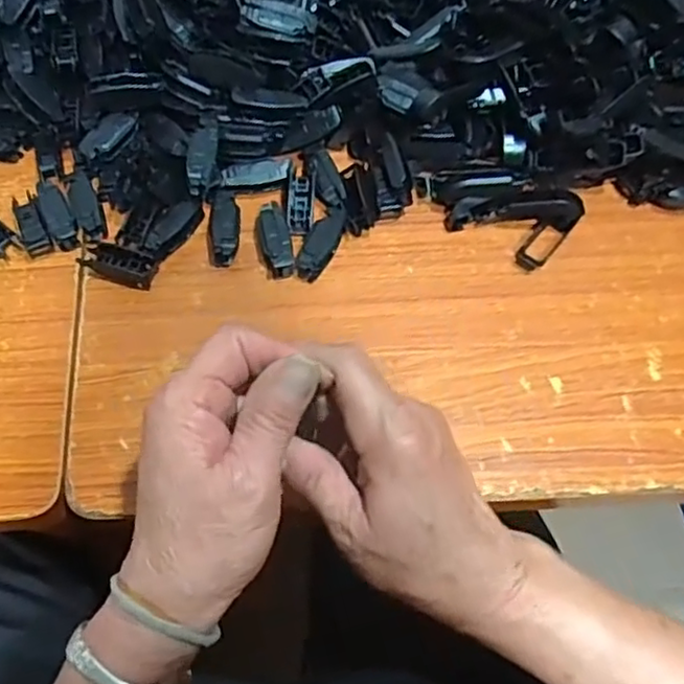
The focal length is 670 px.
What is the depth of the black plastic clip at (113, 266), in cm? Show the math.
Edges: (82, 252), (155, 276)
Actual span ≈ 4.8 cm
Apparent span = √((155 − 82)² + (276 − 252)²) = 77 px
Distance from the camera = focal length × actual span / apparent span = 670 × 4.8 / 77 = 41.8 cm
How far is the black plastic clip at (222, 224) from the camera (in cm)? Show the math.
Edges: (223, 190), (223, 267)
Actual span ≈ 5.0 cm
Apparent span = 267 − 190 = 77 px
Distance from the camera = focal length × actual span / apparent span = 670 × 5.0 / 77 = 43.5 cm
